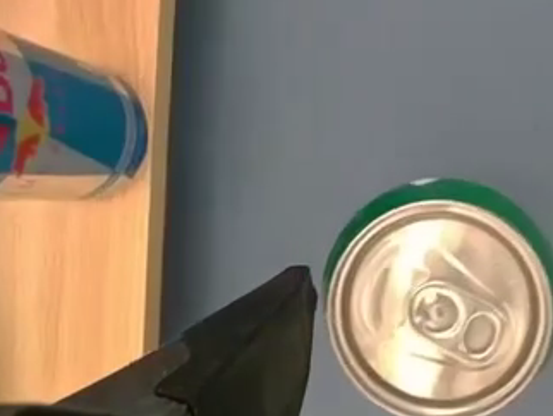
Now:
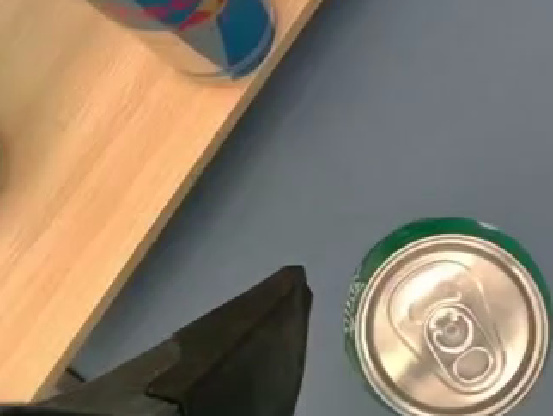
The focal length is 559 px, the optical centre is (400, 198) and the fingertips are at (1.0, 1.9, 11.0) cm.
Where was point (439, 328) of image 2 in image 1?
[426, 311]
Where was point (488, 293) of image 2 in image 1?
[478, 261]
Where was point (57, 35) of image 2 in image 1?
out of view
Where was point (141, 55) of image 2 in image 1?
[38, 209]
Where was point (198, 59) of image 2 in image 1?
[77, 180]
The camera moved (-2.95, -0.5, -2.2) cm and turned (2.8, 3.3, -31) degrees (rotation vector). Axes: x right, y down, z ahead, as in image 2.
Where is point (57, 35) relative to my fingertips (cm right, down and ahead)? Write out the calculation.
Same point in image 1: out of view, so can't triangulate
Depth by eye ≈ 23.7 cm
Right of the camera ≈ -14.7 cm
Down from the camera ≈ -7.0 cm
From the fingertips = (right, down, depth) - fingertips = (-14.7, -7.0, 23.7) - (1.0, 1.9, 11.0) = (-15.7, -8.9, 12.7) cm
Between the fingers? no
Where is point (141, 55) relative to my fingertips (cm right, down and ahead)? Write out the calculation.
Same point in image 1: (38, 209)
Lens distortion: small
With the camera's turn undone = (38, 209) rotated by (-2.8, -3.3, 31) degrees = (35, 33)
Parallax in x = 35 - 141 = -106 px
Pixels from centre = 35 - 400 = -365 px
Depth = (focal length · move right - pixels from centre · move ahead) / parallax = (559 · (-2.95) - (-365) · (-2.2)) / (-106) = (-1649.05 - 803) / (-106) = -2452.05 / (-106) = 23.1 cm
Right of the camera = (x - centre x) · depth / focal length = (141 - 400) · 23.1 / 559 = -10.7 cm
Down from the camera = (y - centre y) · depth / focal length = (55 - 198) · 23.1 / 559 = -5.9 cm
From the fingertips = (right, down, depth) - fingertips = (-10.7, -5.9, 23.1) - (1.0, 1.9, 11.0) = (-11.7, -7.8, 12.1) cm
Between the fingers? no
